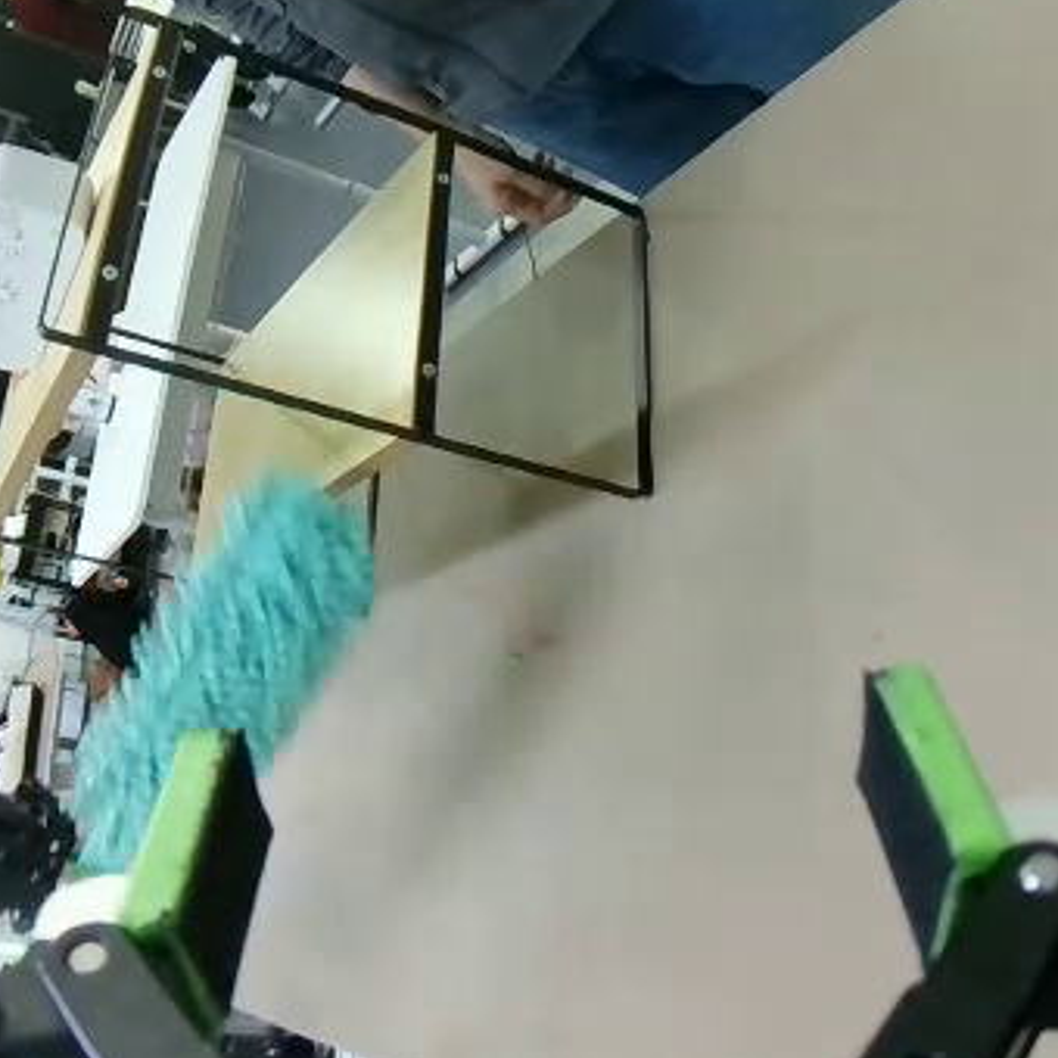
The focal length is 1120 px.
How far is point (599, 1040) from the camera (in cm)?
56.3
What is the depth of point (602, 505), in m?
0.706
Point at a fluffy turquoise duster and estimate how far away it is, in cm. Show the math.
Pixel: (234, 651)
Endpoints: (141, 638), (288, 733)
Apparent size = sqrt((288 - 141)**2 + (733 - 638)**2) = 175 px
True size ~ 10.6 cm
Depth = focal length * true size / apparent size = 1120 * 10.6 / 175 = 67.8 cm
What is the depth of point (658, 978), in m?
0.539
